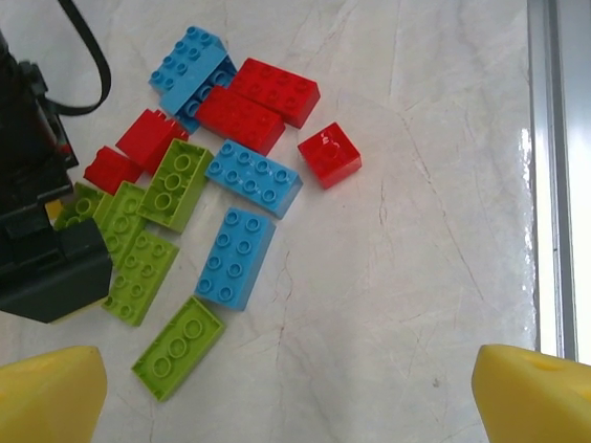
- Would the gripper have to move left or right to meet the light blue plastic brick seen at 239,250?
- Looks like left.
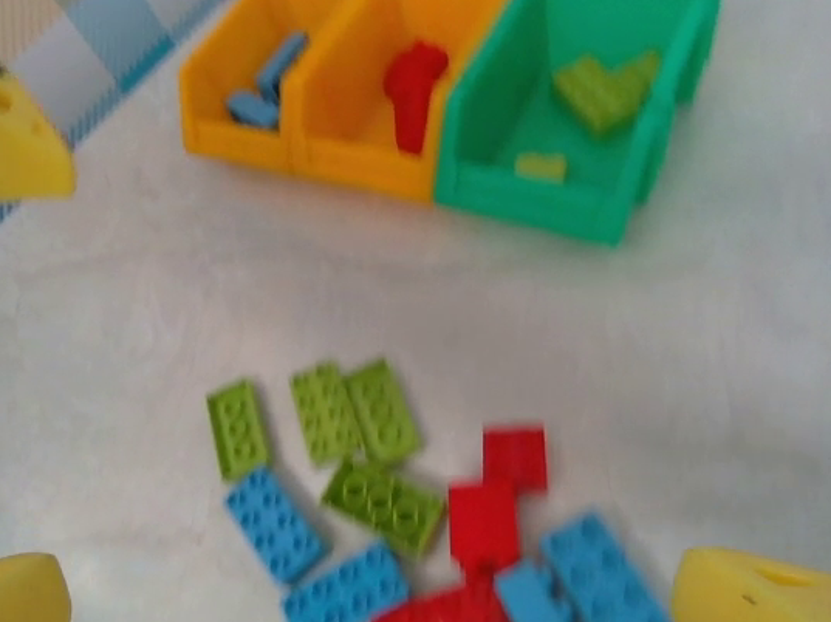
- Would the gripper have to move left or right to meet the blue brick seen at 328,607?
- Looks like left.
